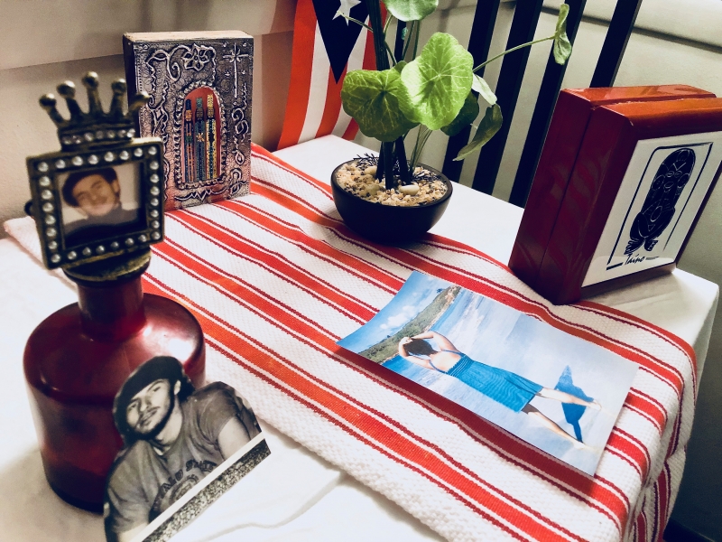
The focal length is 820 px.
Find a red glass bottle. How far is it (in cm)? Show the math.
Position in the image: (98, 369)
Edge pixels: (53, 490), (147, 251)
Size in pixels = √((147 - 53)² + (490 - 251)²) = 257 px
True size ≈ 10.4 cm
Depth = focal length · true size / size in pixels = 820 · 10.4 / 257 = 33.2 cm
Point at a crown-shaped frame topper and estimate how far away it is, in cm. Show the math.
Position in the image: (97, 185)
Edge pixels: (94, 275), (96, 75)
Size in pixels = √((96 - 94)² + (275 - 75)²) = 200 px
True size ≈ 7.6 cm
Depth = focal length · true size / size in pixels = 820 · 7.6 / 200 = 31.2 cm
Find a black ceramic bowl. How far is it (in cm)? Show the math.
Position in the image: (388, 215)
Edge pixels: (338, 211), (440, 217)
Size in pixels = √((440 - 338)² + (217 - 211)²) = 102 px
True size ≈ 7.1 cm
Depth = focal length · true size / size in pixels = 820 · 7.1 / 102 = 57.1 cm
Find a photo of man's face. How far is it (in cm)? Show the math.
Position in the image: (99, 202)
Edge pixels: (63, 225), (138, 178)
Size in pixels = √((138 - 63)² + (225 - 178)²) = 89 px
True size ≈ 3.4 cm
Depth = focal length · true size / size in pixels = 820 · 3.4 / 89 = 31.3 cm
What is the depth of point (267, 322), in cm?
47.9
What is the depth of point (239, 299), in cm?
49.5
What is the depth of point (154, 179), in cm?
32.0
